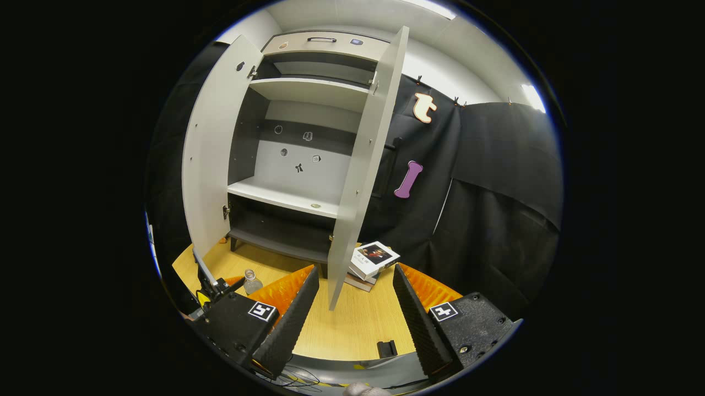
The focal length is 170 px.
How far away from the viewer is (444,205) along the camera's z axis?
1.07 metres

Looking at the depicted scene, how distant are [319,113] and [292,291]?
0.74 metres

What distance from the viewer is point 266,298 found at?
0.275 feet

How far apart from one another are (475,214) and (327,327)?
3.364 feet

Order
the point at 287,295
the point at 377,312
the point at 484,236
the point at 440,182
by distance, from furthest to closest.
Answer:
the point at 440,182 > the point at 484,236 > the point at 377,312 > the point at 287,295

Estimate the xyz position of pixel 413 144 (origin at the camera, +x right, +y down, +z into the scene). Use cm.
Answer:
(37.7, -47.4, 91.0)

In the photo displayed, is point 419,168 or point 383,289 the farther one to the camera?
point 419,168

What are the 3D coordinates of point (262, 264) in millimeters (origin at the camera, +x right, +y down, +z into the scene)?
(-392, 261, 605)

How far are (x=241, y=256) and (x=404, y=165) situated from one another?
1.06m

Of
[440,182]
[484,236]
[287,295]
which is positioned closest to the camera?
[287,295]

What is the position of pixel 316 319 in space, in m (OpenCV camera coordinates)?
(-0.123, 0.413, 0.430)

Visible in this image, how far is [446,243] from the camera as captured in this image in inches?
39.67

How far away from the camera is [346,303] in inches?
20.80

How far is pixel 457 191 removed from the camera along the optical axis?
0.96 metres

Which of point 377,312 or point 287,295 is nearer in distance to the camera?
point 287,295

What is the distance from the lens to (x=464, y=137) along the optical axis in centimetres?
83.2

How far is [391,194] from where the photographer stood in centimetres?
103.0

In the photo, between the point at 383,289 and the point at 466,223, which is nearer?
the point at 383,289

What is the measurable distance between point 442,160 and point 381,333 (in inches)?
45.05

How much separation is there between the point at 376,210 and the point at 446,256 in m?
0.63

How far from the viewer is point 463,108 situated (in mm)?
756

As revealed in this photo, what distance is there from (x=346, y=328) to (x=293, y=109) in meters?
1.01

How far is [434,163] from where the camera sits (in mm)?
964
